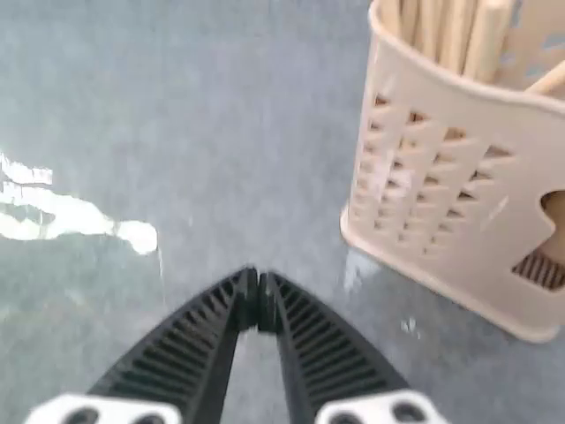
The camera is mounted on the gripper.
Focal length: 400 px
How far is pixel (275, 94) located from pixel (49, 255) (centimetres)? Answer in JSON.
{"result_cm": 20.5}
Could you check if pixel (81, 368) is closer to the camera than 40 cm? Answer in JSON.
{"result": true}
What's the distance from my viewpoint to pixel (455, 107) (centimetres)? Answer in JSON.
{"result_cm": 13.3}
